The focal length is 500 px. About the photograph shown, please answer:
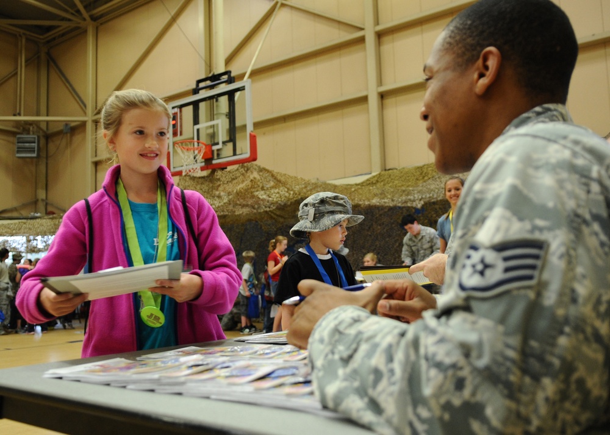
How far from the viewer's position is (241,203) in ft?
30.8

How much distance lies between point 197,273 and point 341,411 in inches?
35.4

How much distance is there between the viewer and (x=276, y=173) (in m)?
9.11

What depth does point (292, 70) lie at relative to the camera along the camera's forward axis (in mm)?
10594

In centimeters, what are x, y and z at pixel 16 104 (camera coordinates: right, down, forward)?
(-858, -336, 1496)

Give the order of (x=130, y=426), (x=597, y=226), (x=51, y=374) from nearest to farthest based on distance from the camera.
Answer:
(x=597, y=226)
(x=130, y=426)
(x=51, y=374)

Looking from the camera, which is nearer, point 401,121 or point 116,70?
point 401,121

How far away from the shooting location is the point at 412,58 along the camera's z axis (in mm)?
9180

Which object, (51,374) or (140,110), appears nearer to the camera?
(51,374)

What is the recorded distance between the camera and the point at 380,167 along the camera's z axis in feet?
30.4

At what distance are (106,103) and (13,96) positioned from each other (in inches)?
616

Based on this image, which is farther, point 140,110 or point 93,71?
point 93,71

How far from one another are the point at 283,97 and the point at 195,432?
10324 mm

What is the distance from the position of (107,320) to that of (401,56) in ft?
28.8

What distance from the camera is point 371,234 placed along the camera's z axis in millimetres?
9062

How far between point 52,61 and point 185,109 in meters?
8.15

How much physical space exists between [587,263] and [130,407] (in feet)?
2.26

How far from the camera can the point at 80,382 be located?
1.02 meters

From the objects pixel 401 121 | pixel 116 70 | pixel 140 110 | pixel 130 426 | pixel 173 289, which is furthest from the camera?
pixel 116 70

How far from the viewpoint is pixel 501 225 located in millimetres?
621

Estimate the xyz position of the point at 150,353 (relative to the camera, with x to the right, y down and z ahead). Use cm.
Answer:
(-42, 37, 135)

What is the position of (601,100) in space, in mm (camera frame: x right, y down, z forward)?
(4419, -1752, 7520)

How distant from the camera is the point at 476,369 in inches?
23.4
